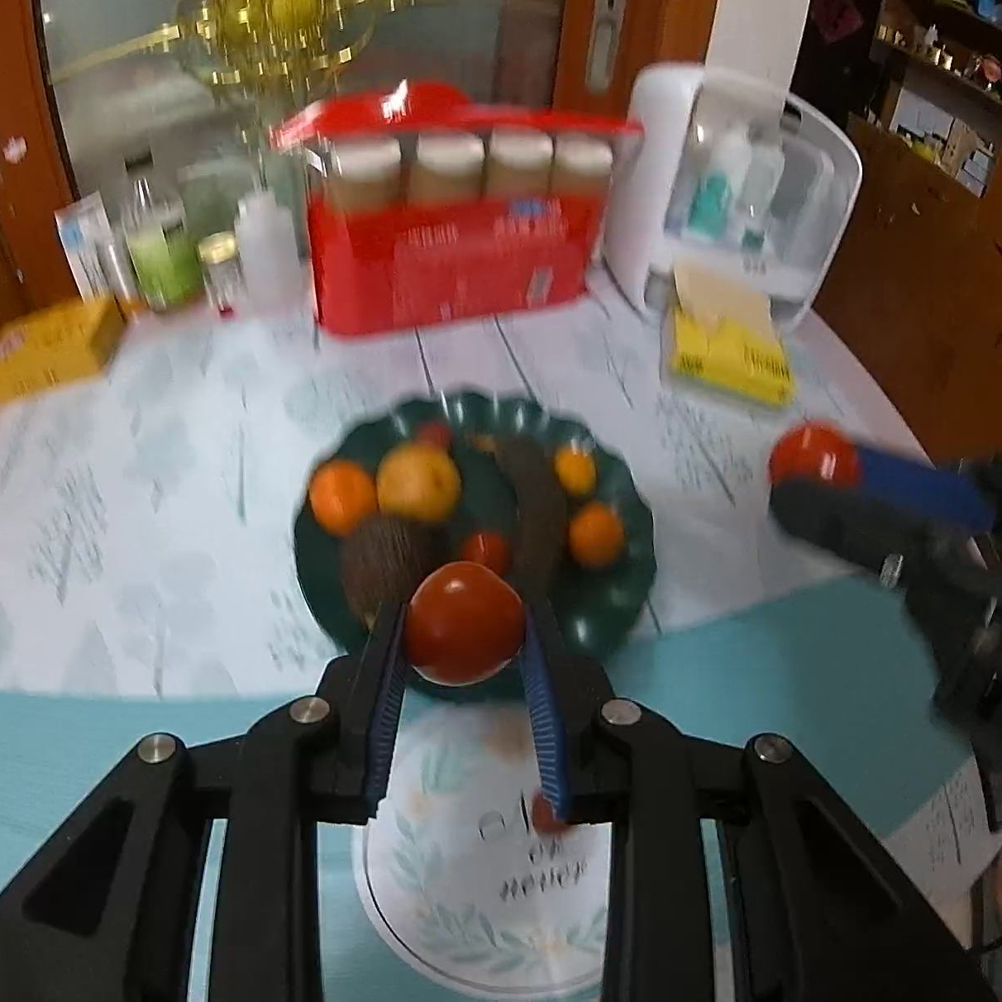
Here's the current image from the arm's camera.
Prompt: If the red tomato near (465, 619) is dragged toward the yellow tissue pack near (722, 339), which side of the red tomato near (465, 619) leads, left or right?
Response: right

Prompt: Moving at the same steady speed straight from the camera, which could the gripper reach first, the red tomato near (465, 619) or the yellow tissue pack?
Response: the red tomato

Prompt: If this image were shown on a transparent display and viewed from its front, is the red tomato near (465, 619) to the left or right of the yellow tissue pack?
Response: left

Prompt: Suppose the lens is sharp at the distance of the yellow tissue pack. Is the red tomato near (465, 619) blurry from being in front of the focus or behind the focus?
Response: in front of the focus

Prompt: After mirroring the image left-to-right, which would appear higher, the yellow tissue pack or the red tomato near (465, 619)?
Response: the yellow tissue pack

